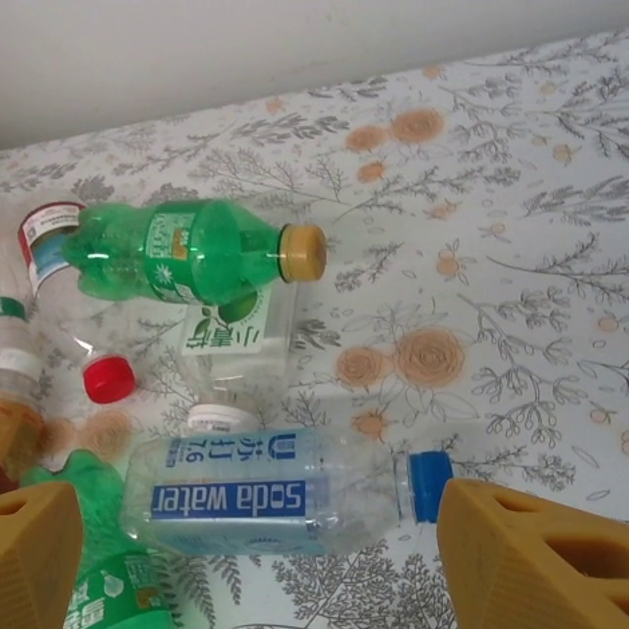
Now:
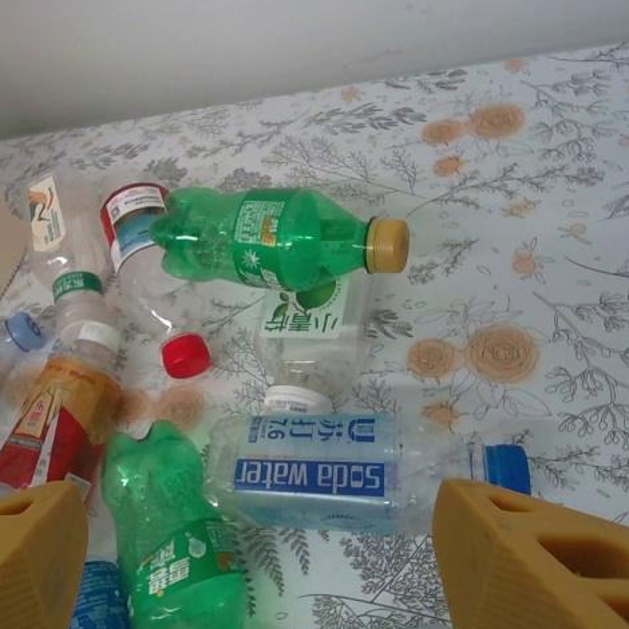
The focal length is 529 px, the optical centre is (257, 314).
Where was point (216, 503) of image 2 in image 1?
[135, 535]
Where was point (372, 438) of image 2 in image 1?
[293, 454]
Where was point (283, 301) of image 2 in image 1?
[204, 316]
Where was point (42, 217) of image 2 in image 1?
out of view
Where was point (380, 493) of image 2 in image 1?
[301, 512]
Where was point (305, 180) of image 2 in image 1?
[232, 192]
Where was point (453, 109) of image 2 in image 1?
[374, 115]
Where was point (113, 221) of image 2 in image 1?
[29, 242]
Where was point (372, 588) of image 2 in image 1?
[306, 613]
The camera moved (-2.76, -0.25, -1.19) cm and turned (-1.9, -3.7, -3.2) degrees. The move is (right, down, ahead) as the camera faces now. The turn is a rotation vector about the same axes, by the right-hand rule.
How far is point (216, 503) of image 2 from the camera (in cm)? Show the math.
In image 1: (135, 535)
Lens distortion: small
With the camera's turn undone = (135, 535) rotated by (1.9, 3.7, 3.2) degrees = (161, 506)
Disparity in x = 161 - 216 = -55 px
Pixels from centre = 161 - 257 = -96 px
Depth = (focal length · move right - pixels from centre · move ahead) / disparity = (529 · (-2.76) - (-96) · (-1.19)) / (-55) = (-1460.04 - 114.24) / (-55) = -1574.28 / (-55) = 28.6 cm
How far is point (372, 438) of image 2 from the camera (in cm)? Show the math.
In image 1: (293, 454)
Lens distortion: small
With the camera's turn undone = (293, 454) rotated by (1.9, 3.7, 3.2) degrees = (320, 439)
Disparity in x = 320 - 372 = -52 px
Pixels from centre = 320 - 257 = 63 px
Depth = (focal length · move right - pixels from centre · move ahead) / disparity = (529 · (-2.76) - 63 · (-1.19)) / (-52) = (-1460.04 - (-74.97)) / (-52) = -1385.07 / (-52) = 26.6 cm
